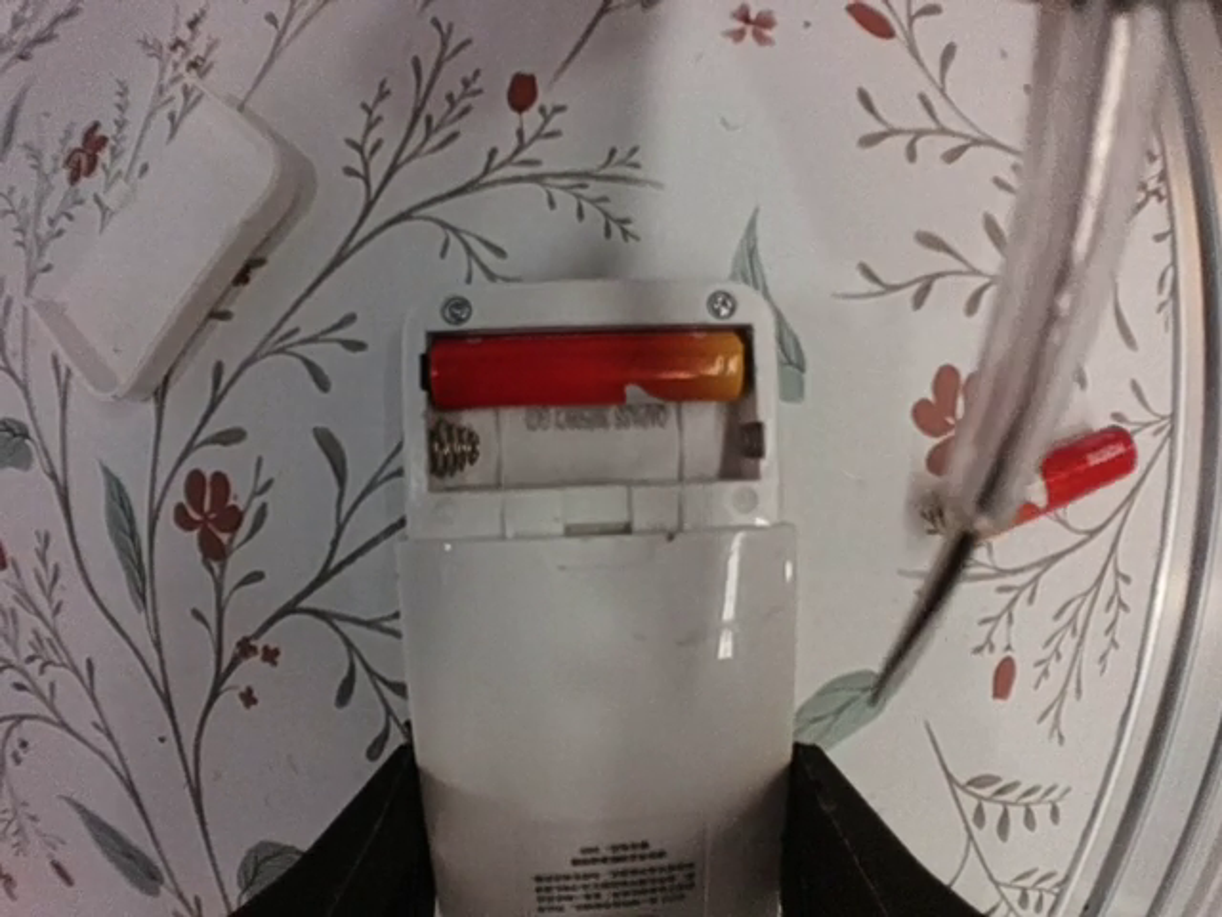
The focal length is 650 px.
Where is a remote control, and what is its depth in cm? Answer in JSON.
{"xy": [594, 652], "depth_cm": 8.2}
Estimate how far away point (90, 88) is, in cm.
10.2
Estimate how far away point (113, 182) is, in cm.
10.1
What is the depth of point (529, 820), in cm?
8.1
